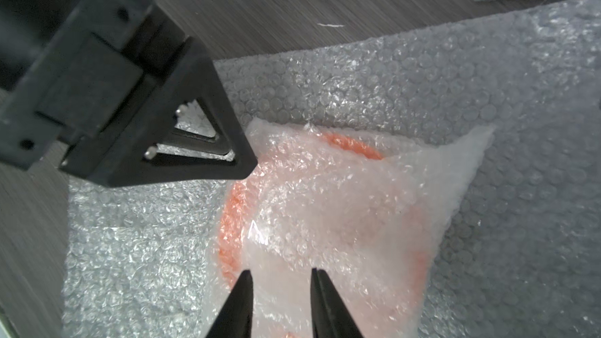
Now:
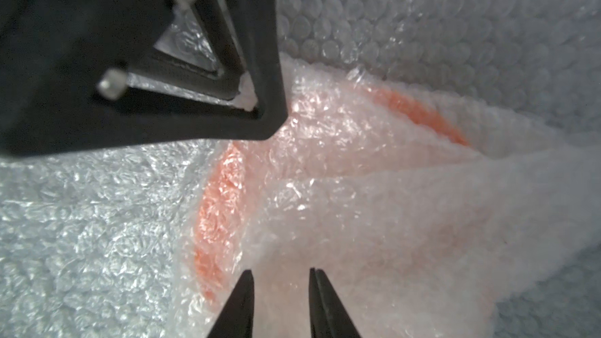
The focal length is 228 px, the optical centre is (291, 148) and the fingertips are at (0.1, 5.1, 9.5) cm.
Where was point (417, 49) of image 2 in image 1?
[348, 106]
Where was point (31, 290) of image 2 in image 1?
[114, 288]
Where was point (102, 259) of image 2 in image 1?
[158, 264]
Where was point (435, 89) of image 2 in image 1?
[359, 129]
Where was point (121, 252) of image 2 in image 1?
[170, 259]
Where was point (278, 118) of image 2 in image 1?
[250, 163]
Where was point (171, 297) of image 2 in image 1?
[204, 291]
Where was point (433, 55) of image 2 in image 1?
[361, 109]
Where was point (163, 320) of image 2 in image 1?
[198, 311]
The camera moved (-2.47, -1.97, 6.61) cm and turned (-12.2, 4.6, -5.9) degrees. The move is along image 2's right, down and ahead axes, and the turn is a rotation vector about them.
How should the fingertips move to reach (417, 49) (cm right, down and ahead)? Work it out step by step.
Same point in image 1: (348, 106)
Lens distortion: small
Corrected for the turn = (348, 106) rotated by (12.2, -4.6, 5.9) degrees = (338, 60)
Shift in x = 338 - 417 = -79 px
Pixels from centre = 338 - 291 = 47 px
Depth = (focal length × move right - pixels from centre × move ahead) / shift = (228 × (-2.47) - 47 × 6.61) / (-79) = (-563.16 - 310.67) / (-79) = -873.83 / (-79) = 11.1 cm
Right of the camera ≈ 6.2 cm
Down from the camera ≈ -4.5 cm
From the fingertips = (right, down, depth) - fingertips = (6.2, -4.5, 11.1) - (0.1, 5.1, 9.5) = (6.1, -9.6, 1.6) cm
If I closed now, would that point be between the fingertips? no
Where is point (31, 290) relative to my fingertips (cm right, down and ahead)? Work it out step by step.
Same point in image 1: (114, 288)
Lens distortion: small
Corrected for the turn = (114, 288) rotated by (12.2, -4.6, 5.9) degrees = (91, 216)
Shift in y = 216 - 290 = -74 px
Pixels from centre = 216 - 148 = 68 px
Depth = (focal length × move down - pixels from centre × move ahead) / shift = (228 × (-1.97) - 68 × 6.61) / (-74) = (-449.16 - 449.48) / (-74) = -898.64 / (-74) = 12.1 cm
Right of the camera ≈ -13.8 cm
Down from the camera ≈ 7.0 cm
From the fingertips = (right, down, depth) - fingertips = (-13.8, 7.0, 12.1) - (0.1, 5.1, 9.5) = (-13.9, 1.9, 2.6) cm
If I closed now, would that point be between the fingertips? no
